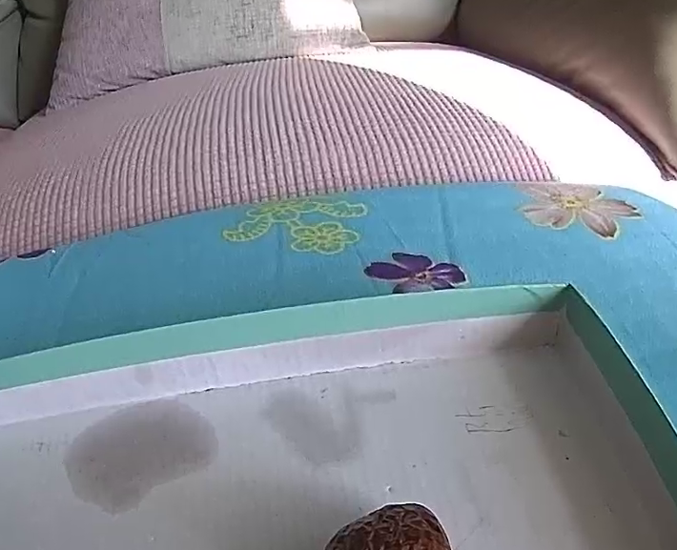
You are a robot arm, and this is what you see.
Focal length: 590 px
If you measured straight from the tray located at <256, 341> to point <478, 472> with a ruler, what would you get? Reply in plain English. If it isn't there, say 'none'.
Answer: About 96 mm apart.
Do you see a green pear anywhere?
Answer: No
